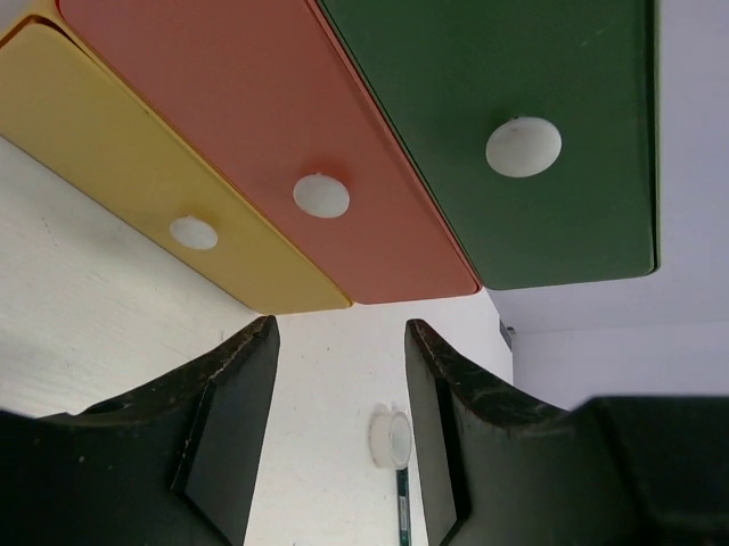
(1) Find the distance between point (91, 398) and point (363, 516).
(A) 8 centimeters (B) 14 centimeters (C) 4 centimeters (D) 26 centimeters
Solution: (D) 26 centimeters
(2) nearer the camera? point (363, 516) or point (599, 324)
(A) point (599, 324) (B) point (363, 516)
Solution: (B) point (363, 516)
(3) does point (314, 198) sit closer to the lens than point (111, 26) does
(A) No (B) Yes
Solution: (A) No
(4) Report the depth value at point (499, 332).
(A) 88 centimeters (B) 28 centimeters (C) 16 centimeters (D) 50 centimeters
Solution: (A) 88 centimeters
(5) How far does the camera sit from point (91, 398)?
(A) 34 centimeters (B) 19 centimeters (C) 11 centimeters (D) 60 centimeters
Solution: (B) 19 centimeters
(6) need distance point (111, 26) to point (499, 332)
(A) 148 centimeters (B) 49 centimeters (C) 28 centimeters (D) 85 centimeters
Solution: (D) 85 centimeters
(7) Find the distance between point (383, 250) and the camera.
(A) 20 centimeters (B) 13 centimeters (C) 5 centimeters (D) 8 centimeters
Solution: (A) 20 centimeters
